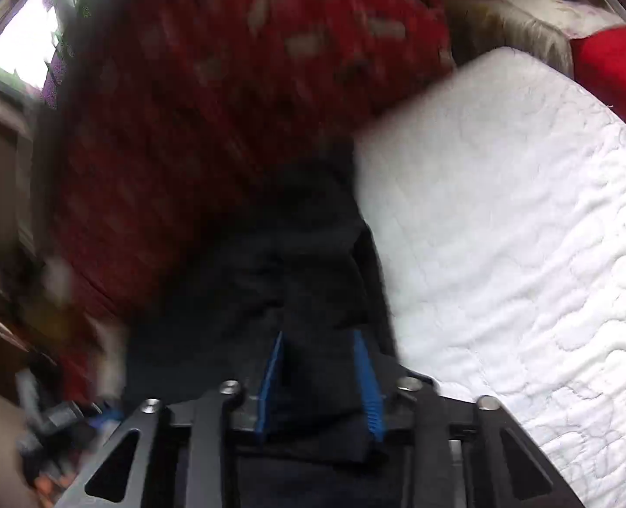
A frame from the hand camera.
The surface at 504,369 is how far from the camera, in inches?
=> Roughly 3.8 in from the viewpoint.
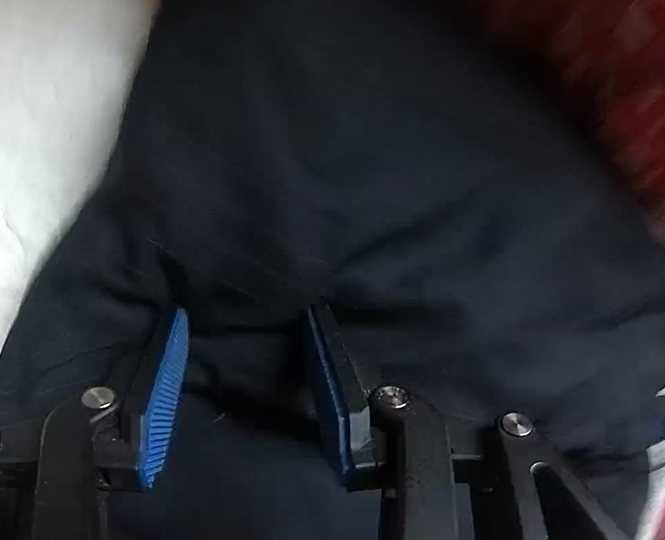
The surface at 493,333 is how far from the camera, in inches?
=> Roughly 5.9 in from the viewpoint.
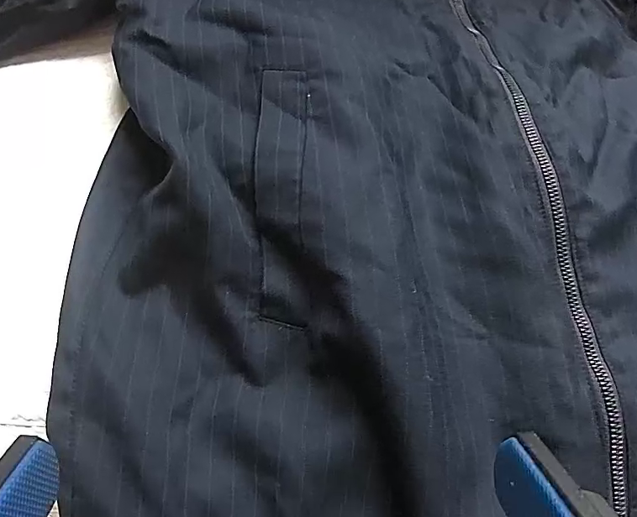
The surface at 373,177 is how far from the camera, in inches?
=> Roughly 8.5 in from the viewpoint.
